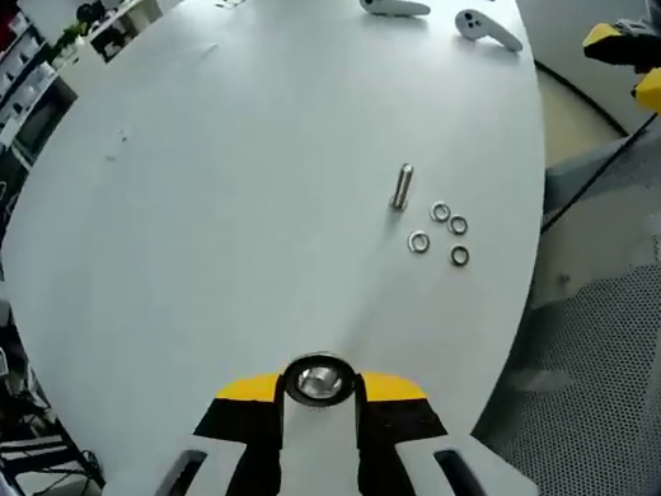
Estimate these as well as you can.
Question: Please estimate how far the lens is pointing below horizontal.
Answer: 72°

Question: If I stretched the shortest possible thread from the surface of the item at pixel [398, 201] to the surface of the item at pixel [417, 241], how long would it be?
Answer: 22 millimeters

